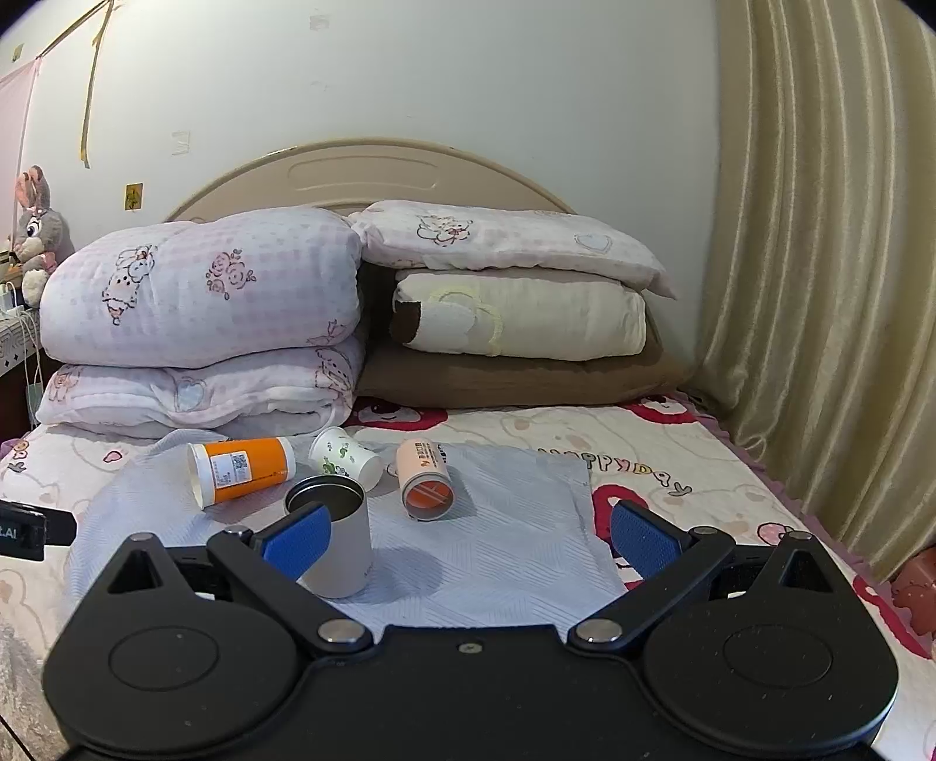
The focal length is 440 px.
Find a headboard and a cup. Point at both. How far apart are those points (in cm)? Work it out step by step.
Headboard: pixel (339, 175), depth ≈ 96.9 cm
Cup: pixel (336, 453), depth ≈ 52.2 cm
Gap across the image ≈ 67.0 cm
Depth gap = 96.9 − 52.2 = 44.7 cm
Straight-line distance = √(gap across the image² + depth gap²) = √(67.0² + 44.7²) = 80.5 cm
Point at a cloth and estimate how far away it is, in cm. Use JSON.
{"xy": [817, 347], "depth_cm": 76.1}
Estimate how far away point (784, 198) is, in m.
0.81
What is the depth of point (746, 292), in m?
1.03
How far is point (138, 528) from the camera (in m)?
0.40
